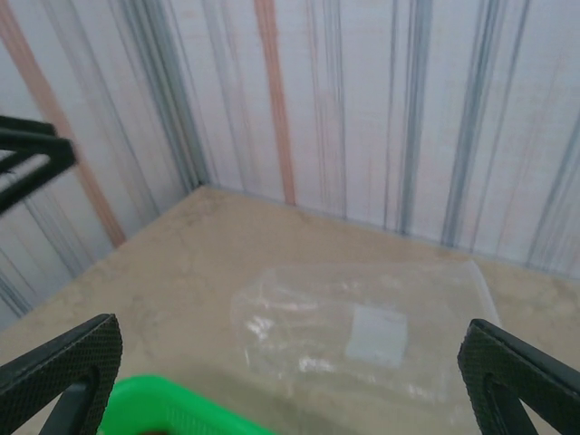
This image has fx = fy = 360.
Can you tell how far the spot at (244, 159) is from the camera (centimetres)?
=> 85.1 cm
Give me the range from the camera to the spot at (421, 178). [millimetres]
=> 621 mm
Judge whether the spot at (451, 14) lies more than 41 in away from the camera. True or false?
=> False
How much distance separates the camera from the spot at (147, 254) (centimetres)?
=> 72.5 cm
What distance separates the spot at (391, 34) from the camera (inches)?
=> 20.6 in
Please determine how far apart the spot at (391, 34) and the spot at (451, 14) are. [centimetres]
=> 8.4 cm
